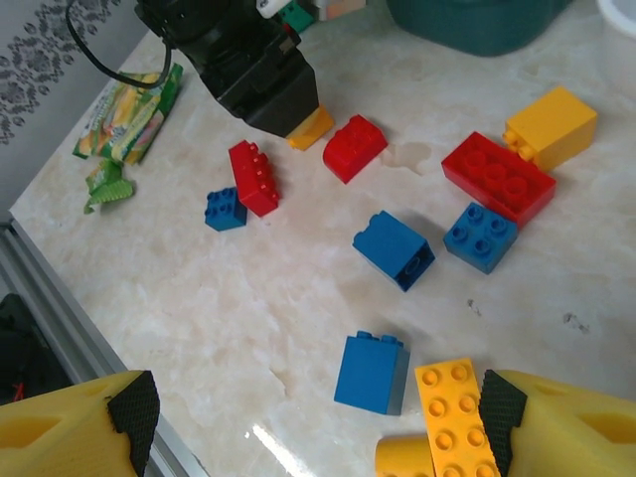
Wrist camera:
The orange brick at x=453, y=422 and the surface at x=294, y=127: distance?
22.3 cm
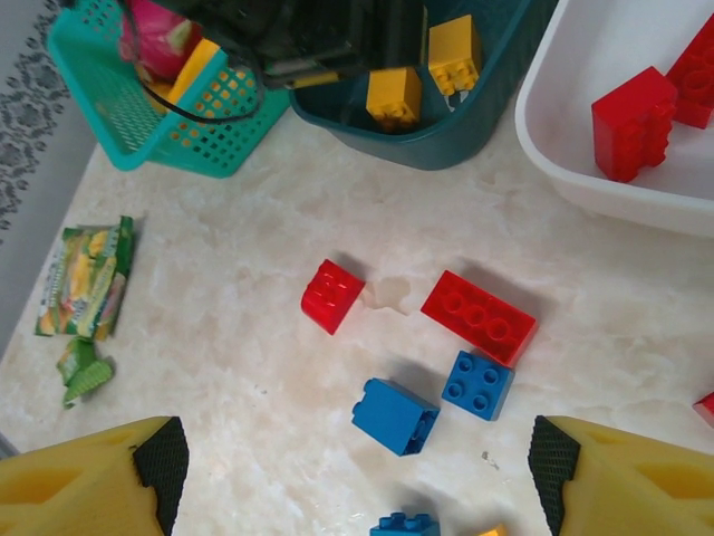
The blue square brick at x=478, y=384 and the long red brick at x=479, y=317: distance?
3.9 cm
